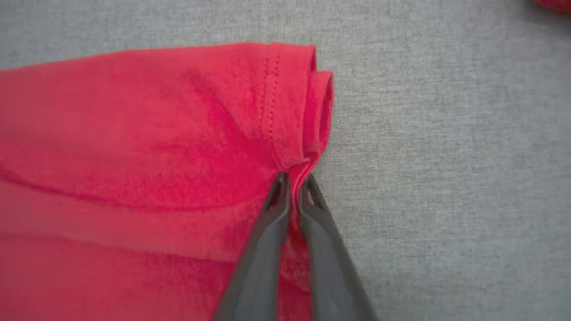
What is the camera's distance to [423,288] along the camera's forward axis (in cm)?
9.6

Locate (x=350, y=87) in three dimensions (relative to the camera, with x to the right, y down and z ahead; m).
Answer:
(0.031, -0.033, 0.102)

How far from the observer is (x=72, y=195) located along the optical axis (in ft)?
0.338

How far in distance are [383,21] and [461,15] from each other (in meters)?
0.040

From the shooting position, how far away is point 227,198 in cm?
10.1

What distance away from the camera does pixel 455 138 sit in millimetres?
99

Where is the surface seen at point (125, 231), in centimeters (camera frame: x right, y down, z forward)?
(-7.2, 3.3, 9.9)

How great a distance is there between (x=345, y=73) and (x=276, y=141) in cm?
4.9

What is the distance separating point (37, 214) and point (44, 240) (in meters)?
0.014

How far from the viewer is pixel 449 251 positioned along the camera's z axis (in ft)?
0.315

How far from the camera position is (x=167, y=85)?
0.331 ft

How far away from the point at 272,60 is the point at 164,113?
0.056 metres

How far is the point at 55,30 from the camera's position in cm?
11.3

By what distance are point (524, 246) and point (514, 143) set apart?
48mm

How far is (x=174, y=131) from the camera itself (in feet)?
0.331

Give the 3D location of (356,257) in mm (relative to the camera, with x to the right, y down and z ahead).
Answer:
(33, 44, 98)

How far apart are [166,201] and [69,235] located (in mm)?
50

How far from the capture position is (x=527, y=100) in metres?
0.099
